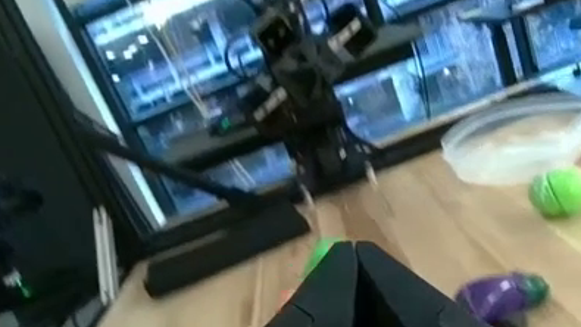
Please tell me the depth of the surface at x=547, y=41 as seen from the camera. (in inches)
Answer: The surface at x=547, y=41 sits about 138.0 inches away.
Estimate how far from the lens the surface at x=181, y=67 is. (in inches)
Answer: Close to 132.9 inches.
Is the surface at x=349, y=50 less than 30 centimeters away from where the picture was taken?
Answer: No
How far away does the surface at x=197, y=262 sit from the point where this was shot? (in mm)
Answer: Roughly 665 millimeters.
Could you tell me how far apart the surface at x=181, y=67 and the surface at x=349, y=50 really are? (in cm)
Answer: approx 294.2 centimeters
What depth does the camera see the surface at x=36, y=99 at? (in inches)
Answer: 29.1 inches, roughly.
